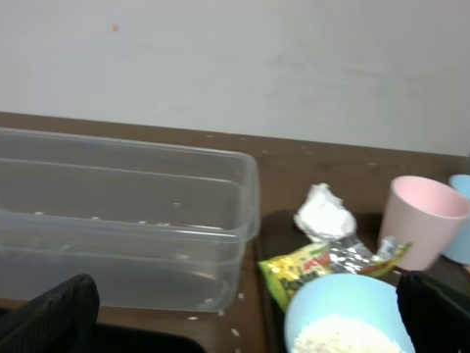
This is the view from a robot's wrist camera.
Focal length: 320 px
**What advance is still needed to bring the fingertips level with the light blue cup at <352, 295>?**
4.9 in

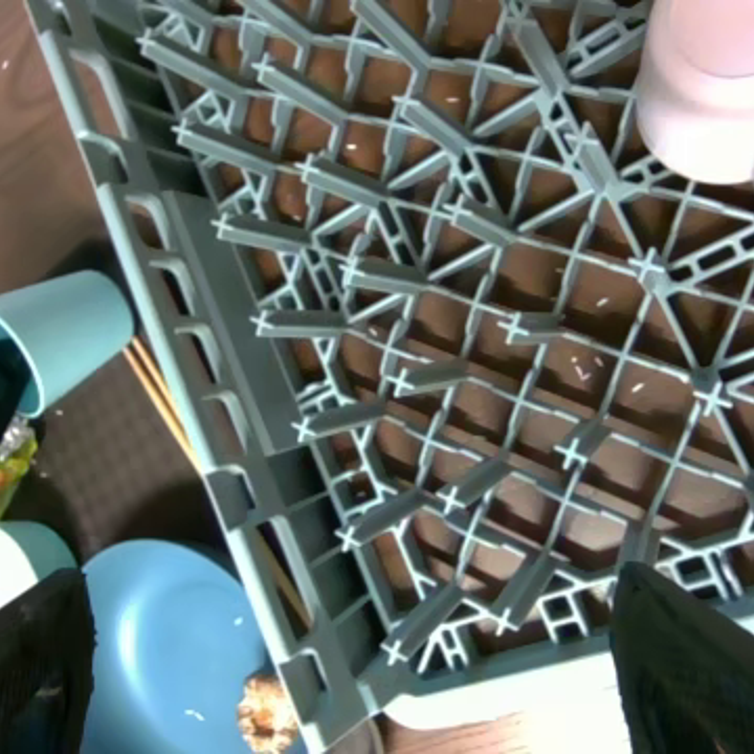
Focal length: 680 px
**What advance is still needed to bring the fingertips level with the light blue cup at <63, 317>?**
12.1 in

